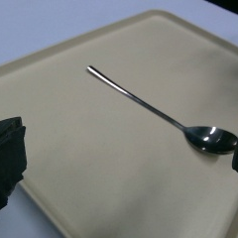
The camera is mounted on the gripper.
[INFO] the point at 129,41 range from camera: 33 cm
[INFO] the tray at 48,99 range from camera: 22 cm
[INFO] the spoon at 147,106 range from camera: 24 cm
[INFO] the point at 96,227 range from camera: 15 cm
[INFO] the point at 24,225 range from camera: 14 cm
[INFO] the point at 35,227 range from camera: 14 cm
